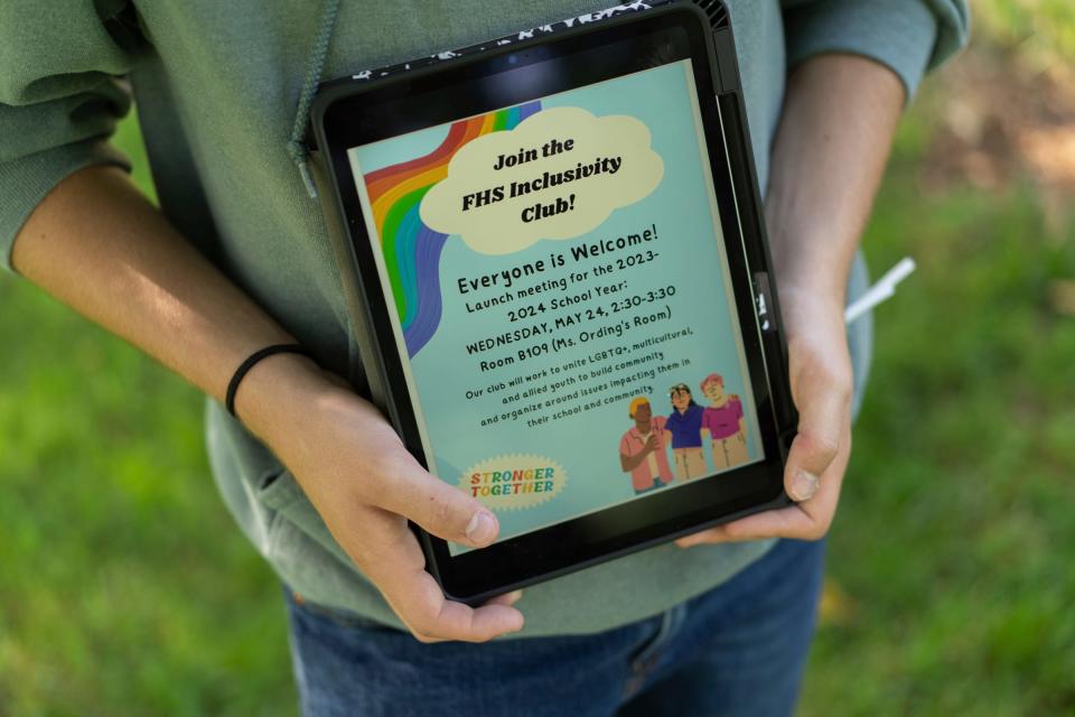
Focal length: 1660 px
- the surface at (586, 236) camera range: 75.3cm
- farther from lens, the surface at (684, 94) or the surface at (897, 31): The surface at (897, 31)
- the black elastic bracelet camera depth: 78.8cm
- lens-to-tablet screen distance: 75.8cm
